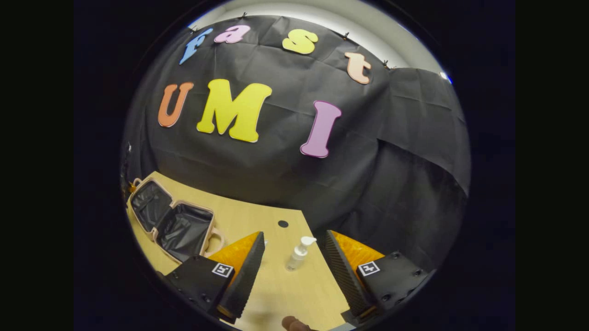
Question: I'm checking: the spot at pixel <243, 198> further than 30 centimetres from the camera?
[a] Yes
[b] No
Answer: [a] Yes

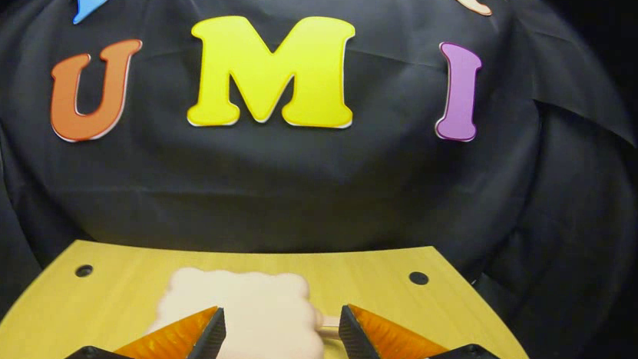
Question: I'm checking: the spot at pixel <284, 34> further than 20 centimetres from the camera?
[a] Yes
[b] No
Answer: [a] Yes

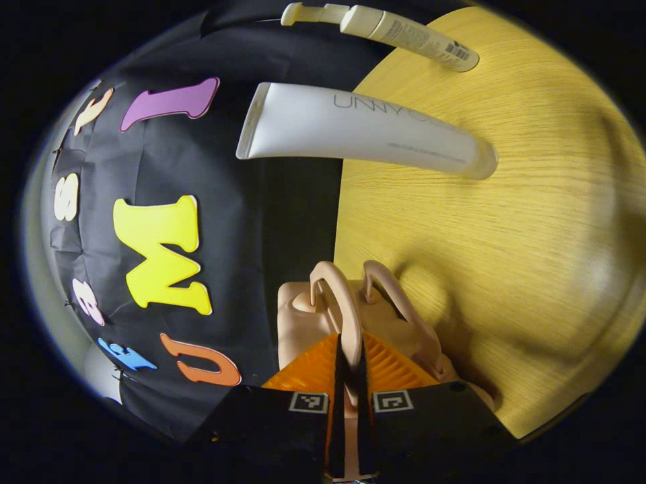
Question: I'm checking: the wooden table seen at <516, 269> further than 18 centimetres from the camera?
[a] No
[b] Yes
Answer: [a] No

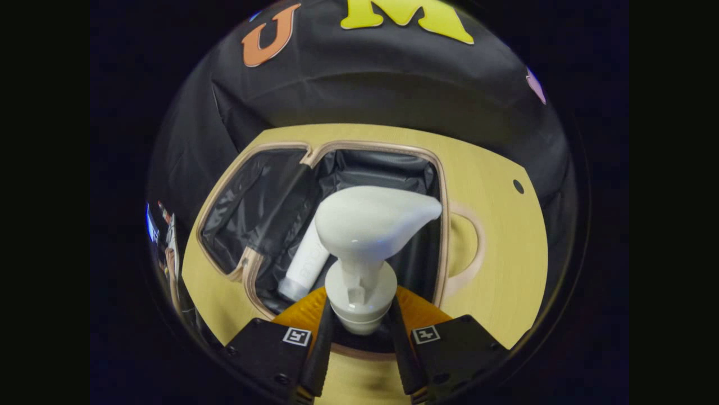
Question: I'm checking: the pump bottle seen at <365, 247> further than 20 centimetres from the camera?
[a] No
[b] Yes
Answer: [a] No

